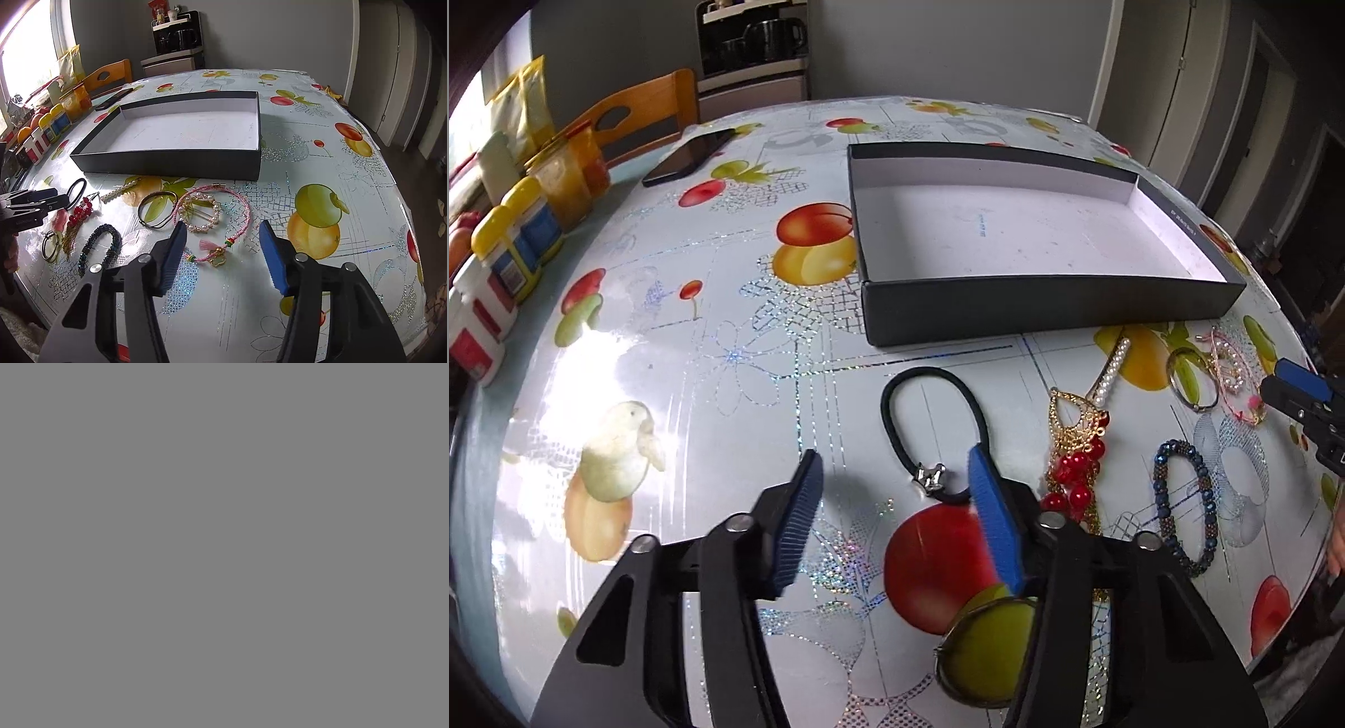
how far is the surface at (810,204) from the surface at (898,403) in real life
(Unit: meters) Answer: about 0.184 m
Does the surface at (704,181) or the surface at (978,499) sit farther from the camera? Answer: the surface at (704,181)
Work out how far the surface at (869,103) is from the camera's viewpoint. (Unit: meters) Answer: about 0.450 m
Camera distance of the surface at (694,275)? (Unit: meters) Answer: about 0.195 m
How far into the scene is the surface at (810,204), counting from the camera? (Unit: meters) Answer: about 0.242 m
